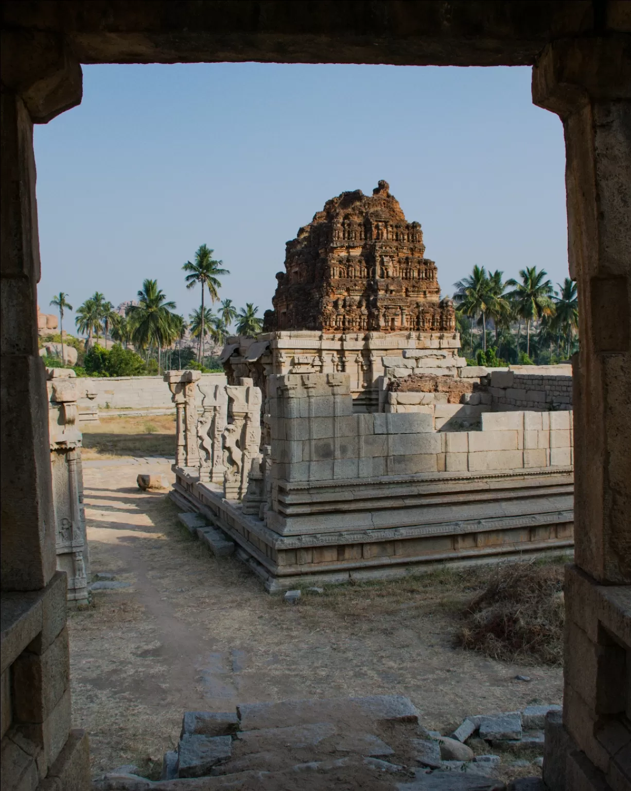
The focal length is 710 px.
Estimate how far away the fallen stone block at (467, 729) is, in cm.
476.6
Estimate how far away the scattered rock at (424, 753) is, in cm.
381.2
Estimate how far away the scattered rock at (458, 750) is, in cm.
435.2
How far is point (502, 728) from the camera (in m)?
4.730
